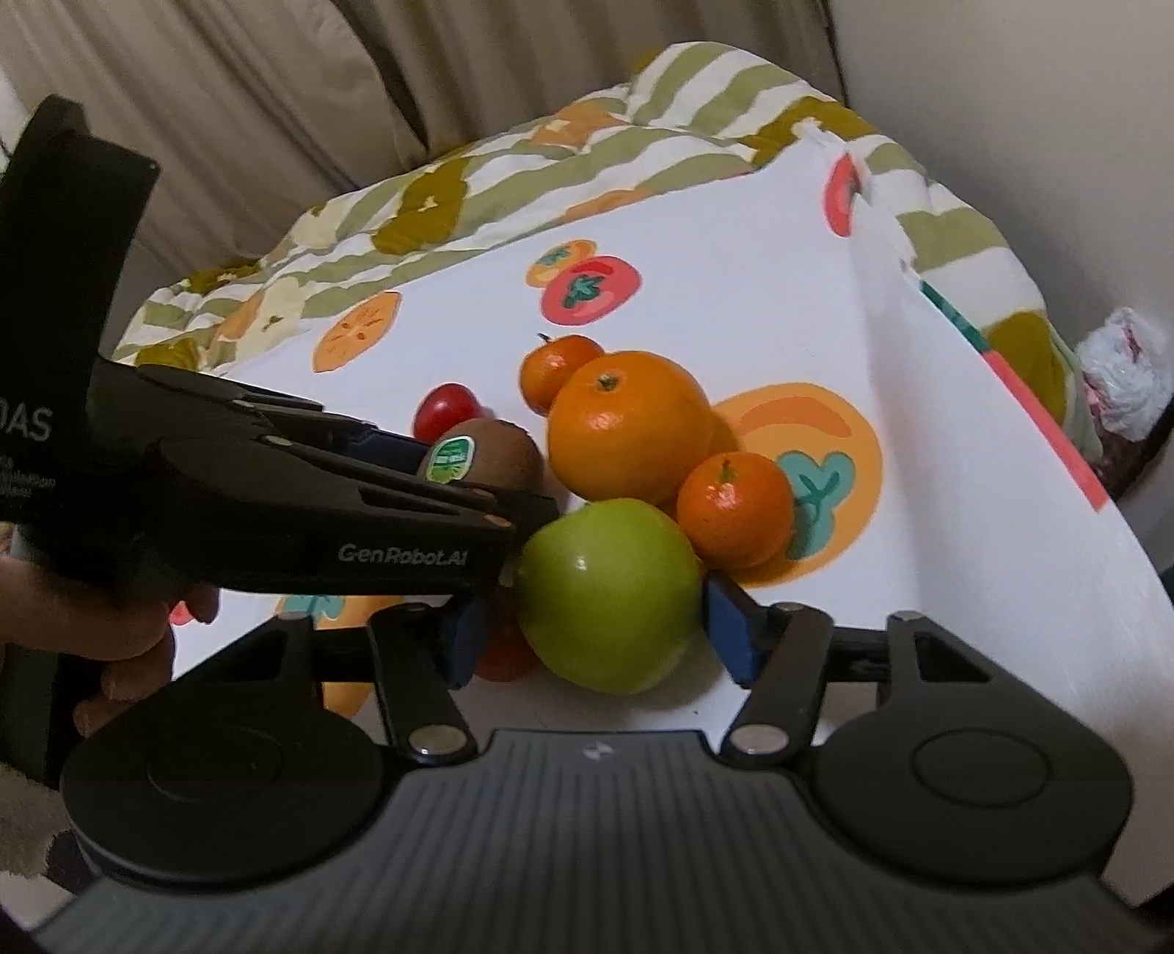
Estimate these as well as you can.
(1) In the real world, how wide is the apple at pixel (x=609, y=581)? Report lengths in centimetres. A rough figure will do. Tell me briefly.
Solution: The apple at pixel (x=609, y=581) is approximately 5 cm in width.
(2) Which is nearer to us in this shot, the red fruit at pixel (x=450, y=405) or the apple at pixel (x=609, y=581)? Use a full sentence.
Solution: The red fruit at pixel (x=450, y=405) and the apple at pixel (x=609, y=581) differ in depth, and the closer of them is the apple.
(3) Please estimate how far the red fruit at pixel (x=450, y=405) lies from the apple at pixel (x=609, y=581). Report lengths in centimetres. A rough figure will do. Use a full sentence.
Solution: distance from the red fruit at pixel (x=450, y=405) to the apple at pixel (x=609, y=581) is roughly 15 cm
